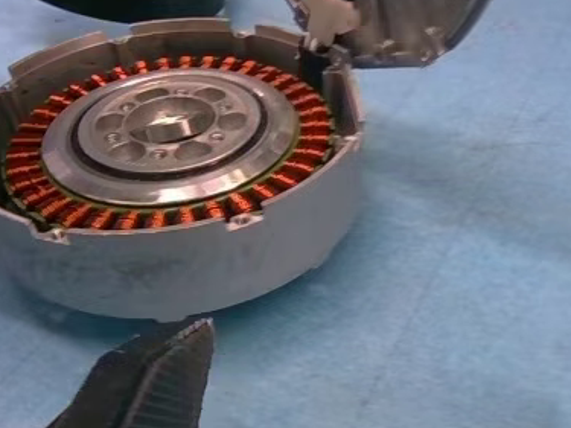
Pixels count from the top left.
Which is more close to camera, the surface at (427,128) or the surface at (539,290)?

surface at (539,290)

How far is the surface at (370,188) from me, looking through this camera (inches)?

7.1

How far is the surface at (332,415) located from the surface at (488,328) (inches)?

1.7

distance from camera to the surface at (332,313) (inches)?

5.7

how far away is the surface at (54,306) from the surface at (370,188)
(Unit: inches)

3.6

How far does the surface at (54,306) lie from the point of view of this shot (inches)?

6.1

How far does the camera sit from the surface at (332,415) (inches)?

4.9

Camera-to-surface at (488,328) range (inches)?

5.4

